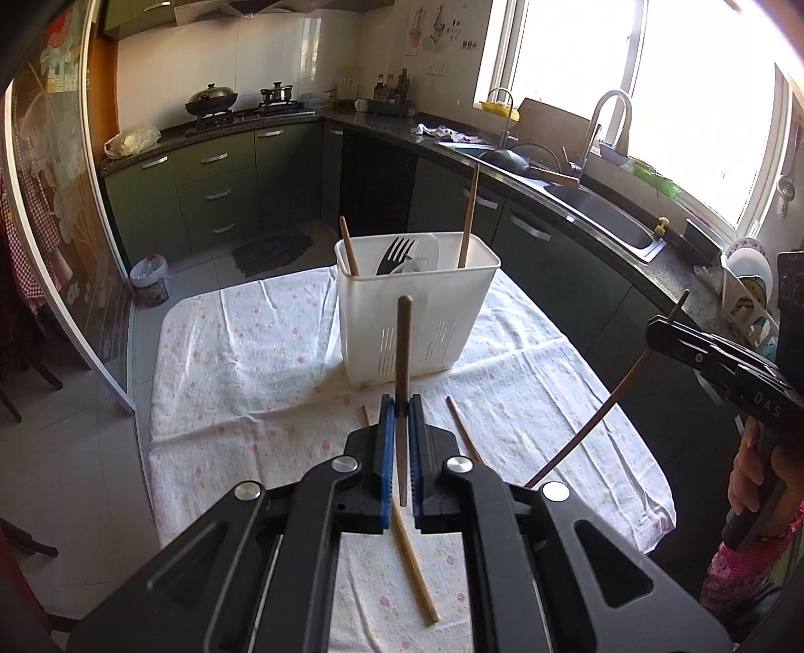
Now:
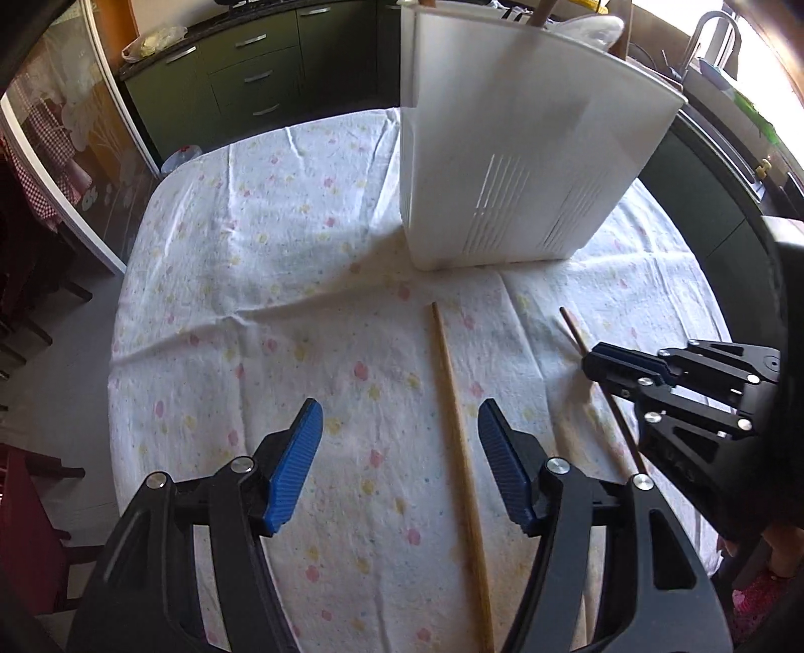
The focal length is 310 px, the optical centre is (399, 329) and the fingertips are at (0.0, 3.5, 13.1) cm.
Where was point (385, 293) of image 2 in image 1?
[335, 402]
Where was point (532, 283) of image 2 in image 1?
[424, 387]
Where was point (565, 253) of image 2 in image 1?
[446, 365]
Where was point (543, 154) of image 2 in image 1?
[410, 324]
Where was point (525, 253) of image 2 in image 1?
[415, 370]
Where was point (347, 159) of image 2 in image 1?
[306, 313]
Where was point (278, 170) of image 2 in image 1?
[260, 318]
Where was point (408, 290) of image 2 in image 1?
[348, 399]
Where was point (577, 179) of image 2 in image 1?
[434, 329]
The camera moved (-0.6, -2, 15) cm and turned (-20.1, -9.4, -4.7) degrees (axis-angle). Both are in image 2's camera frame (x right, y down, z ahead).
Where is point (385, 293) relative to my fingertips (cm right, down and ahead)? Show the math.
Same point in image 1: (335, 402)
Lens distortion: small
Without the rotation = (335, 402) rotated by (20.1, 9.4, 4.7) degrees = (387, 288)
Parallax in y = 288 - 293 = -5 px, too small to triangulate
Estimated depth ≈ 19.6 cm
Right of the camera = (x - centre x) × depth / focal length = (385 - 399) × 19.6 / 310 = -0.9 cm
Down from the camera = (y - centre y) × depth / focal length = (293 - 329) × 19.6 / 310 = -2.3 cm
From the fingertips = (right, down, depth) - fingertips = (-0.9, -2.3, 19.6) - (0.0, 3.5, 13.1) = (-0.9, -5.8, 6.5) cm
Between the fingers? no
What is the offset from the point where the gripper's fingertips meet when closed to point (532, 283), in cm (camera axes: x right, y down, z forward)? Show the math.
Same point in image 1: (424, 387)
Lens distortion: too large to triangulate
Estimated depth ≈ 20.2 cm
Right of the camera ≈ 9.3 cm
Down from the camera ≈ -3.2 cm
From the fingertips = (right, down, depth) - fingertips = (9.3, -3.2, 20.2) - (0.0, 3.5, 13.1) = (9.3, -6.7, 7.1) cm
Between the fingers? no
